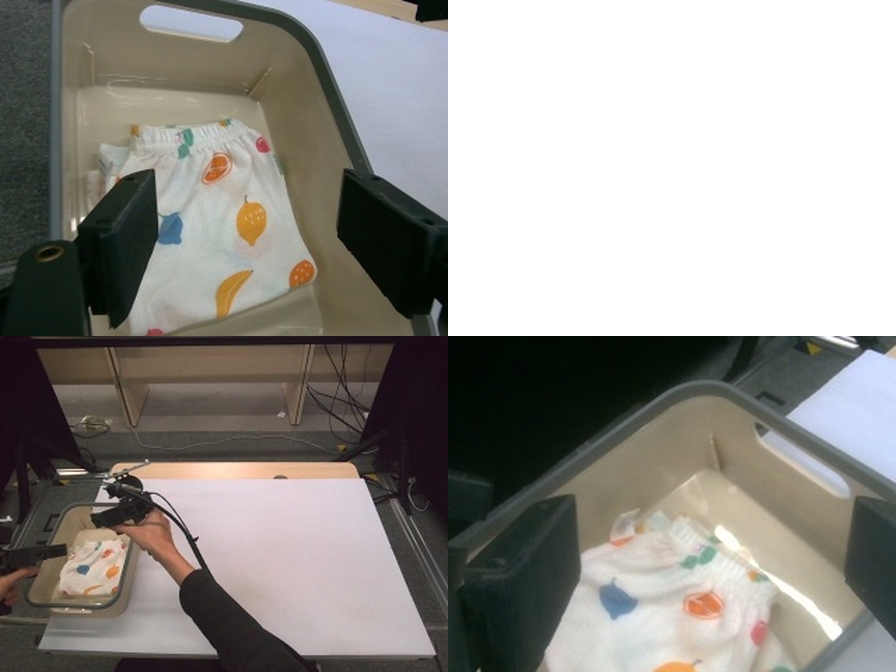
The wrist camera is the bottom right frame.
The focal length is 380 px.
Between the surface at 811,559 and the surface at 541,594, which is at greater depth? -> The surface at 811,559.
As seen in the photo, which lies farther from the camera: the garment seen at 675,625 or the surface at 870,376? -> The surface at 870,376.
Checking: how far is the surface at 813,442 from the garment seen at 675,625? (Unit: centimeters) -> 14.4 cm.
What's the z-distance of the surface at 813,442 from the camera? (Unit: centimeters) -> 21.5 cm.
